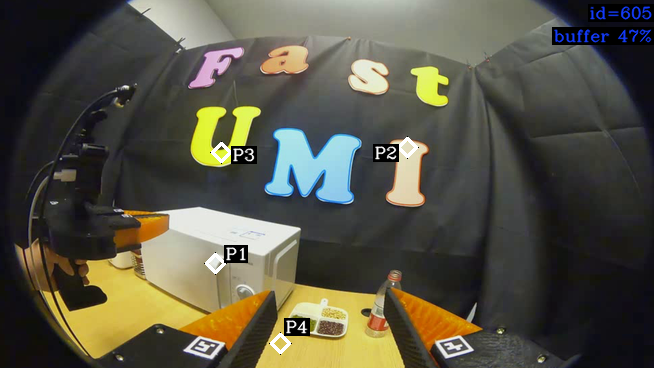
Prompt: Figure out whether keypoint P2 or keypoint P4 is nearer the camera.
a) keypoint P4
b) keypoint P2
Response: a)

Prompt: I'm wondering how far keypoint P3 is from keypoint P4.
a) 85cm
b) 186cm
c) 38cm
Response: a)

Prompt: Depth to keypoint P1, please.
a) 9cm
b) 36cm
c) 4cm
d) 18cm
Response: b)

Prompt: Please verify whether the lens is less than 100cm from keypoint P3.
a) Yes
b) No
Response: a)

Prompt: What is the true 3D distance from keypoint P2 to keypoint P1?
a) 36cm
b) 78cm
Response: b)

